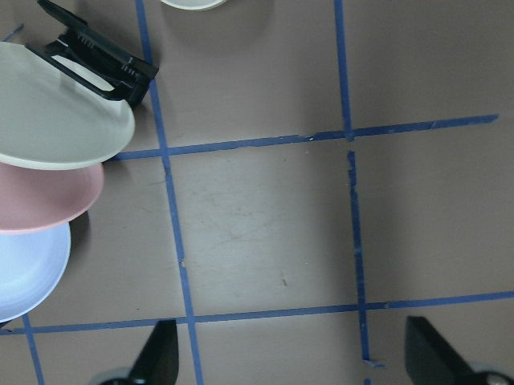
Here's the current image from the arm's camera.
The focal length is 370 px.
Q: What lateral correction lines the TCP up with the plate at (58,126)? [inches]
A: 9 inches left
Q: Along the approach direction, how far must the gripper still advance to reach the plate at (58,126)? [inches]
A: 10 inches
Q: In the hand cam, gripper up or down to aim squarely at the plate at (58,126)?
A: Up
